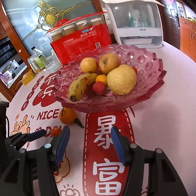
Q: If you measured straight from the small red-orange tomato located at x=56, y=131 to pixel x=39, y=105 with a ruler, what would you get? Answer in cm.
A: 18 centimeters
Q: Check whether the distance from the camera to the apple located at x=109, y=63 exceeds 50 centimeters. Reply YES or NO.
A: NO
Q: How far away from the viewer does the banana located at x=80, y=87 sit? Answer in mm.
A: 177 millimeters
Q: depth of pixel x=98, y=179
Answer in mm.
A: 110 millimeters
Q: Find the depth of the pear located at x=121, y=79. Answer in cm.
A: 17 centimeters
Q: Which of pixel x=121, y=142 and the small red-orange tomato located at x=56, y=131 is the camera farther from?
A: the small red-orange tomato located at x=56, y=131
